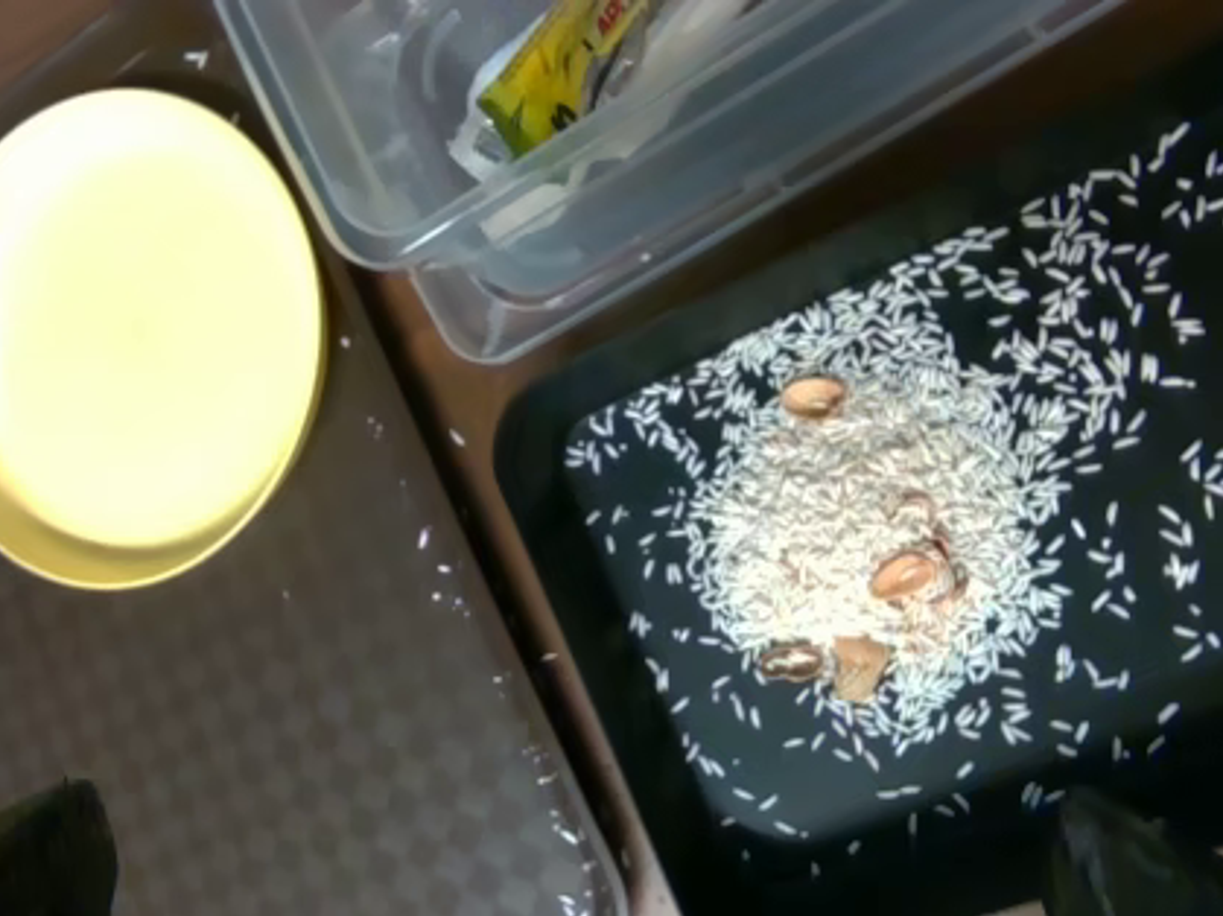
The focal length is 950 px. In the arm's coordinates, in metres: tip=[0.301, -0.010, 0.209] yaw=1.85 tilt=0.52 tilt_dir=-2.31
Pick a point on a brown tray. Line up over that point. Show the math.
Brown tray: at (372, 899)
Where the gripper would land: (764, 637)
Offset right in the picture ≈ -0.139 m
Offset up in the picture ≈ -0.102 m
Picture right, in the arm's axes = (cos(yaw), sin(yaw)) = (cos(1.85), sin(1.85)) = (-0.276, 0.961)
Picture up, in the arm's axes = (-sin(yaw), cos(yaw)) = (-0.961, -0.276)
Move = offset right * picture right + offset up * picture up = -0.139 * (-0.276, 0.961) + (-0.102) * (-0.961, -0.276) = (0.136, -0.105) m
New position = tip + move = (0.301, -0.010) + (0.136, -0.105) = (0.437, -0.115) m
Distance to move = sqrt(0.136^2 + (-0.105)^2) = 0.172 m
Already lined up (within 0.02 m)? 0.172 >= 0.02, so no
